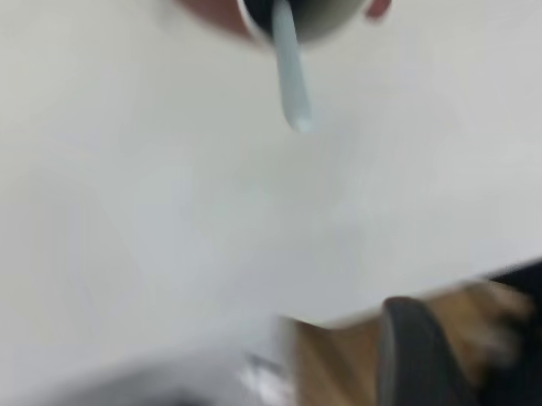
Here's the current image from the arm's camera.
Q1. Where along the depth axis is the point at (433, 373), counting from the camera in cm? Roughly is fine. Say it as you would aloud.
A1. ten centimetres

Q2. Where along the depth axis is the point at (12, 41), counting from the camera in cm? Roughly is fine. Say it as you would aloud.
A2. thirty-three centimetres

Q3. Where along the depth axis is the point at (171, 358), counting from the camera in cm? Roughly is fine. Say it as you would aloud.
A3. forty-nine centimetres

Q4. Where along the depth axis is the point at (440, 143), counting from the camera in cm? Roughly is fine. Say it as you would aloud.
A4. fifty-four centimetres

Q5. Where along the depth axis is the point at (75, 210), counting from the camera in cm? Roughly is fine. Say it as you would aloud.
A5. thirty-nine centimetres

